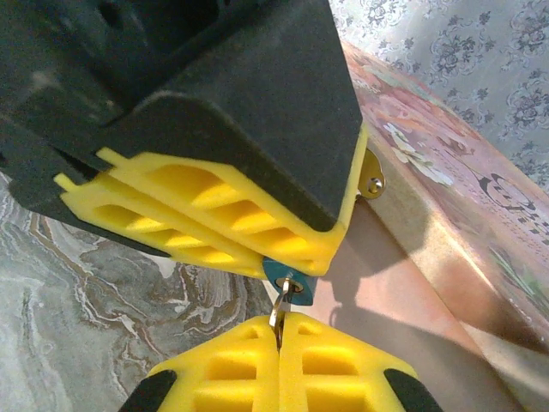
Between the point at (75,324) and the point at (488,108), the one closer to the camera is the point at (75,324).
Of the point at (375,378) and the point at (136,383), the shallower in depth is the point at (375,378).
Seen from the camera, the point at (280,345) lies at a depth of 7.5 centimeters.
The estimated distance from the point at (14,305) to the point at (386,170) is 13.8 centimeters.
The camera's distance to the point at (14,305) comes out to 11.9 centimeters.
